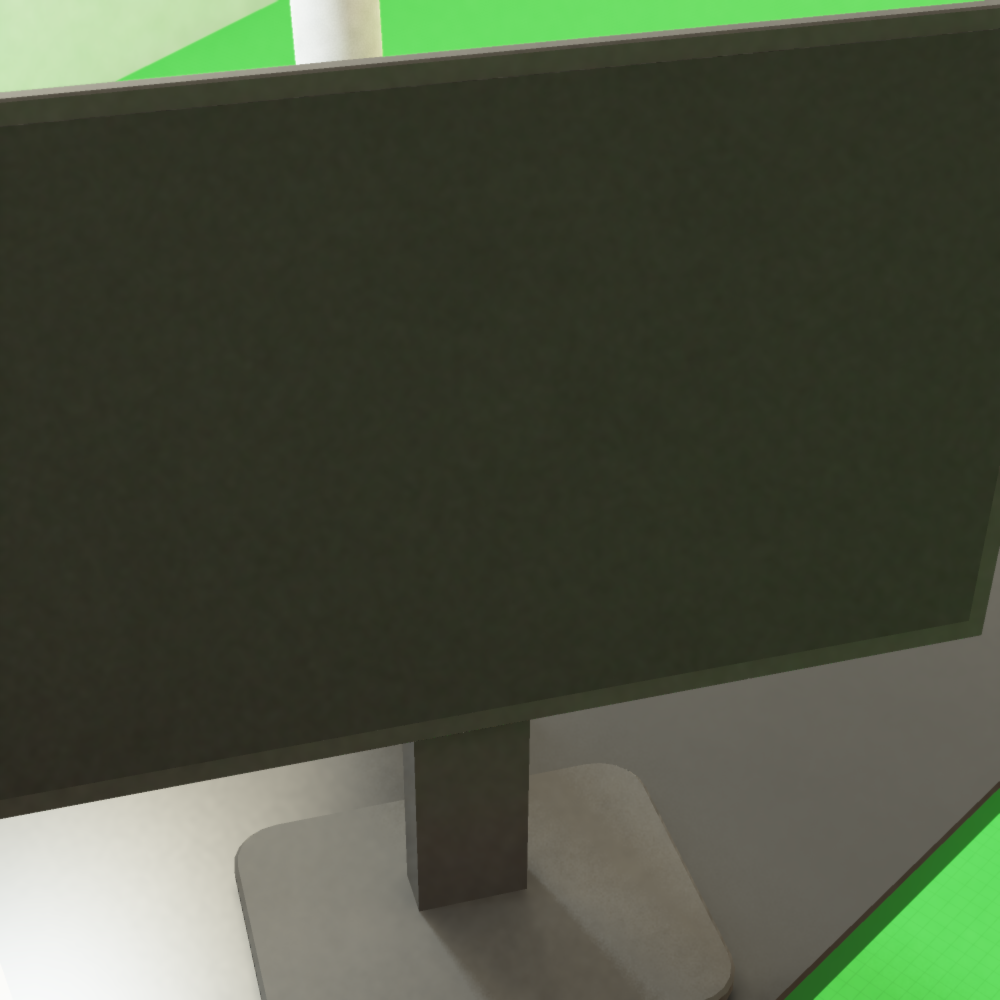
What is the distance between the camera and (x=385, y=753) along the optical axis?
95.2 cm

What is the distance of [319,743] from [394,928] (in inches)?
5.21

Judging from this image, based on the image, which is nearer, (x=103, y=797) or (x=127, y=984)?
(x=103, y=797)

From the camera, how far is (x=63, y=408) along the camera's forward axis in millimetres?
630

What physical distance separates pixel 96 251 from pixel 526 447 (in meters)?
0.191

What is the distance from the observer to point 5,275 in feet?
1.956

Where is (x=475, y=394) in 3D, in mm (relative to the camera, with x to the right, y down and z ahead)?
(-10, -41, 676)

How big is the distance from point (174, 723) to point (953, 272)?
37.4cm

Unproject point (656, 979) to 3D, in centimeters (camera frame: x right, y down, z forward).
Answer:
(7.3, 22.5, 80.9)

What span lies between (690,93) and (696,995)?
41.6 cm

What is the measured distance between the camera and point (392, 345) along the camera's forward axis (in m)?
0.654

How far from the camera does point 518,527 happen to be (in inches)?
28.28

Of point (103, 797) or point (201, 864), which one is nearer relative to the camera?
point (103, 797)

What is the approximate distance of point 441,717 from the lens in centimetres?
76.4

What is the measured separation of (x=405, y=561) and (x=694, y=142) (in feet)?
0.675

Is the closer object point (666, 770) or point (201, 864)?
point (201, 864)

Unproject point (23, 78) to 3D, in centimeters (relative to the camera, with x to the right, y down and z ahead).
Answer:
(-112.6, -99.6, 407.7)

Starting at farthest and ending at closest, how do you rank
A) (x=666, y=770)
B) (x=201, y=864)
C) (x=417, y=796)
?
(x=666, y=770) > (x=201, y=864) > (x=417, y=796)

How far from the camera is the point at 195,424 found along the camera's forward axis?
2.129ft

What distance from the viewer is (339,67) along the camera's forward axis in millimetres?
590

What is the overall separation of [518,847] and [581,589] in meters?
0.161

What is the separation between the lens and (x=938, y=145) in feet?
2.208

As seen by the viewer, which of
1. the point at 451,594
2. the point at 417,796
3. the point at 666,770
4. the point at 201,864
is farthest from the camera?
the point at 666,770
